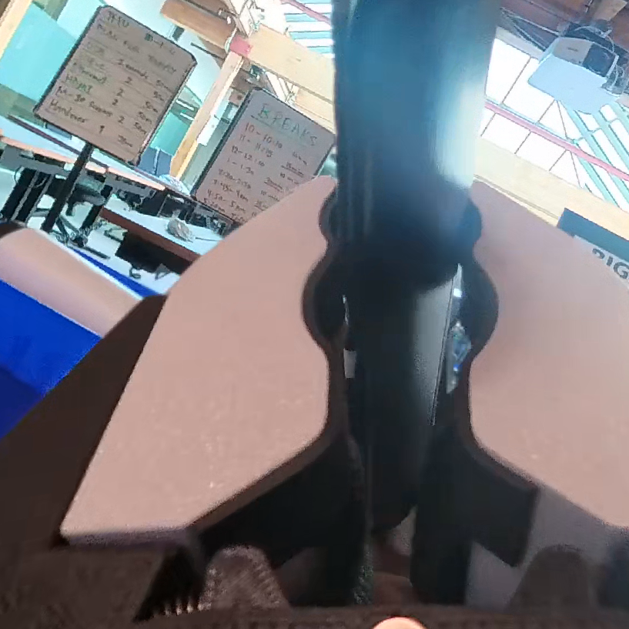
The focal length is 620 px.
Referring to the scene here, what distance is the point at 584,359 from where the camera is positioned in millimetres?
79

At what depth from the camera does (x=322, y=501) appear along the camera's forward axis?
7.6cm

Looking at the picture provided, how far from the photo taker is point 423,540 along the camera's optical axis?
0.098 metres

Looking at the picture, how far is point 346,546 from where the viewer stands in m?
0.128

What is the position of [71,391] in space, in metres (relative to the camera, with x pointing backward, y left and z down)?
(-0.085, 0.029, 0.009)

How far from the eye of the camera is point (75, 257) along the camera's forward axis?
57.8 cm

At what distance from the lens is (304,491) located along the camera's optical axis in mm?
73

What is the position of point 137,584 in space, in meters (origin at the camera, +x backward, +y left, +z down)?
(-0.065, 0.016, 0.025)

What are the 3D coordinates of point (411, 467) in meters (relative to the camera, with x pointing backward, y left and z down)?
(-0.136, -0.022, 0.032)

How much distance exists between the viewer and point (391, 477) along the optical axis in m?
0.136

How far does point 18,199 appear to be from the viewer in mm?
4089

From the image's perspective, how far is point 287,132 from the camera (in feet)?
5.119
